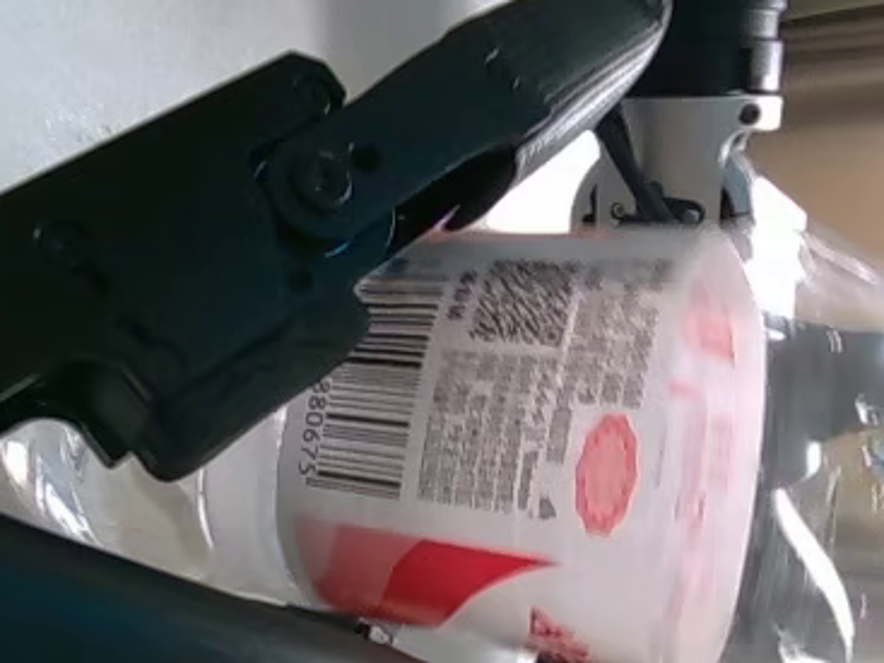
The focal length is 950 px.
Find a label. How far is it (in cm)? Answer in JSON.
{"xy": [523, 464], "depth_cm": 10.0}
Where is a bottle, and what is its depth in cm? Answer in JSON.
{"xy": [716, 464], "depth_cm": 9.2}
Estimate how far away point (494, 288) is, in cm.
10.8
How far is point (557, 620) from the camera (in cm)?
10.2
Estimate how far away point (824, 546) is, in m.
0.094
